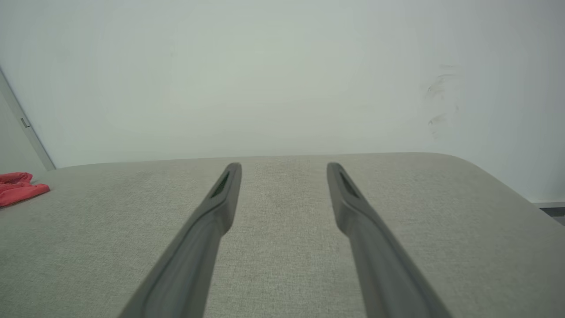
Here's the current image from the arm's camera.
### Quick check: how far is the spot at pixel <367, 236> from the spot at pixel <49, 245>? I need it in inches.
17.1

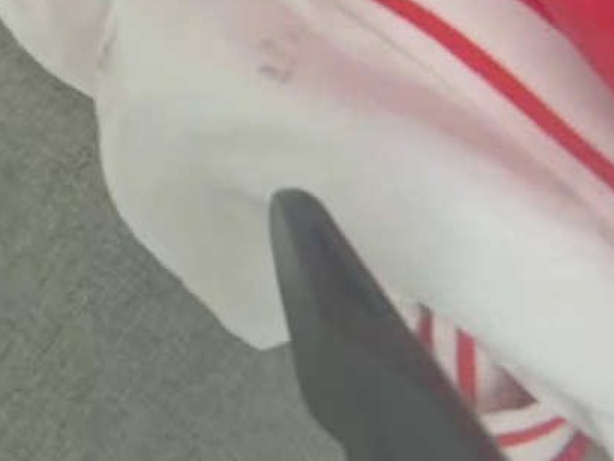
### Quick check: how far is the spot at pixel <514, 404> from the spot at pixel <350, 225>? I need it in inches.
1.9

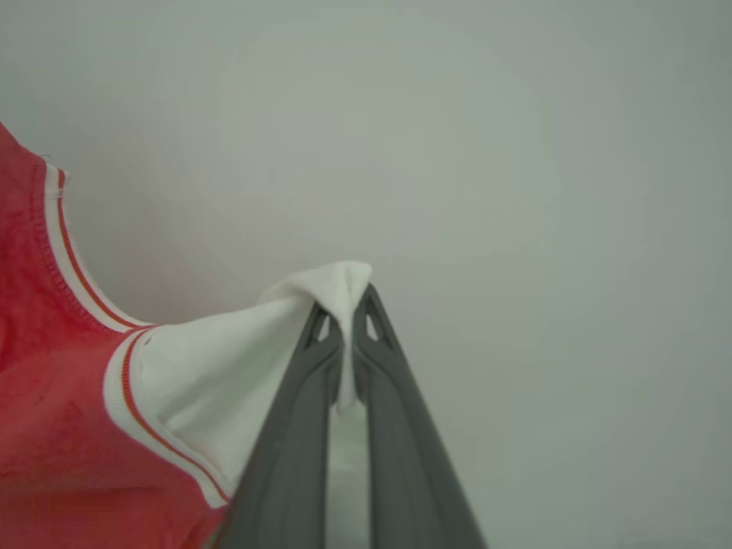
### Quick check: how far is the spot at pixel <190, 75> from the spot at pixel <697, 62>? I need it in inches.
13.8

